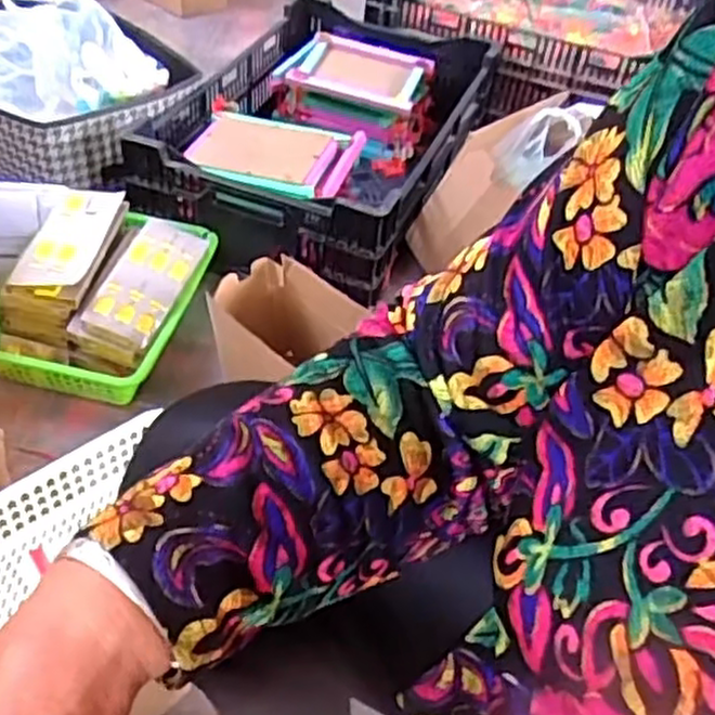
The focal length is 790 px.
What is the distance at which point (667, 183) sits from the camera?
0.224m

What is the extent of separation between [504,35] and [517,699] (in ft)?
4.471

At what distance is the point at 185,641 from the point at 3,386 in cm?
84.3

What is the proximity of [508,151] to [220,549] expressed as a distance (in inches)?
35.59

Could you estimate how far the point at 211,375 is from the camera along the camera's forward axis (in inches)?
43.30

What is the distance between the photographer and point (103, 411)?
100.8 cm

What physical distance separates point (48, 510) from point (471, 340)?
18.53 inches

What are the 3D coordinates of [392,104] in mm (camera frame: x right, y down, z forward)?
(60, -440, 1392)

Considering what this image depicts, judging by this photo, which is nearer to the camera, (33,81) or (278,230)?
(278,230)

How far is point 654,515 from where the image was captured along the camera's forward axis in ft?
0.793

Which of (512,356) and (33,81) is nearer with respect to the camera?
(512,356)

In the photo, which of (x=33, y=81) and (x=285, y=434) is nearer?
(x=285, y=434)

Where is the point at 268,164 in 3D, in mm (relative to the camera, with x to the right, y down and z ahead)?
(-128, -276, 1133)

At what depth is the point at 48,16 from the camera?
1285 millimetres

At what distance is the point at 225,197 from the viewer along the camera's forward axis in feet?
3.712

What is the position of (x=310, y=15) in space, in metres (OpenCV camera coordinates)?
(-0.090, -0.645, 1.506)

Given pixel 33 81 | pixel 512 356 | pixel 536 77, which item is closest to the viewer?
pixel 512 356

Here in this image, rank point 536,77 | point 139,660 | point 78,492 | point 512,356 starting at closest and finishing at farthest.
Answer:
1. point 139,660
2. point 512,356
3. point 78,492
4. point 536,77

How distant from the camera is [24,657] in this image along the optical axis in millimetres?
243

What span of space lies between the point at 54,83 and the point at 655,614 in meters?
1.333

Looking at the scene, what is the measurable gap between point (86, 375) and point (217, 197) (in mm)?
343

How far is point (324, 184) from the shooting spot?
1.116 metres

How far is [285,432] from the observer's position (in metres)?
0.316
